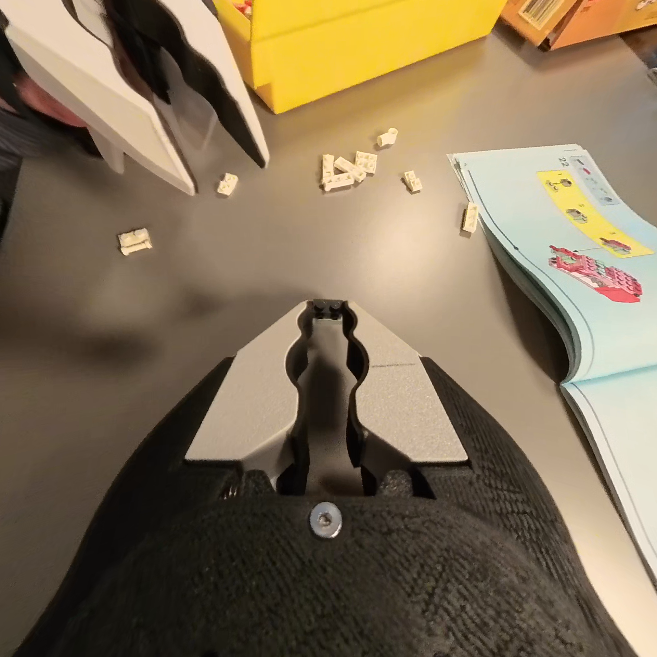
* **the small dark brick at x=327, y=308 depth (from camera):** 15.1 cm.
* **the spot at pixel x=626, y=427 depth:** 15.2 cm.
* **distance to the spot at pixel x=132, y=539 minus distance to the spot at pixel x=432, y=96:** -19.7 cm.
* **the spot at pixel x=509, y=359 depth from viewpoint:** 16.4 cm.
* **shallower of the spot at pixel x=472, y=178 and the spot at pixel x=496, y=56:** The spot at pixel x=472, y=178.
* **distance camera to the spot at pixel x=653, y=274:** 16.8 cm.
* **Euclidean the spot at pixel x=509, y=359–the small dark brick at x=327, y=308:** 11.3 cm.
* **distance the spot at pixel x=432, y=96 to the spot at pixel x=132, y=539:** 34.2 cm.
